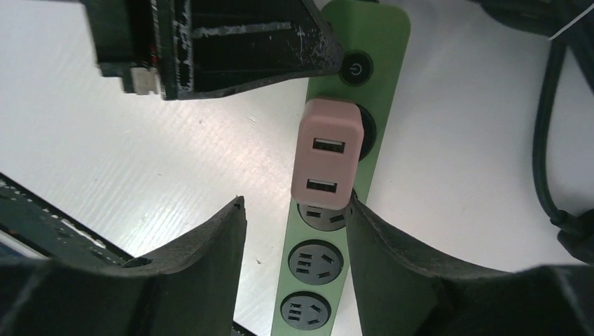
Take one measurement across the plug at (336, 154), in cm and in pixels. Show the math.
True size ≈ 2.5 cm
Endpoints: (297, 147), (358, 159)
Size in pixels = sqrt((358 - 297)^2 + (159 - 147)^2) = 62 px
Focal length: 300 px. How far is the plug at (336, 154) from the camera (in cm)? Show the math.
Depth = focal length * true size / size in pixels = 300 * 2.5 / 62 = 12.1 cm
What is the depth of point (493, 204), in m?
0.207
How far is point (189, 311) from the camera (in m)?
0.070
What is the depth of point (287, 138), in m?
0.198
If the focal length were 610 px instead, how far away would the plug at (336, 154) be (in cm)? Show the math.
Depth = focal length * true size / size in pixels = 610 * 2.5 / 62 = 24.6 cm
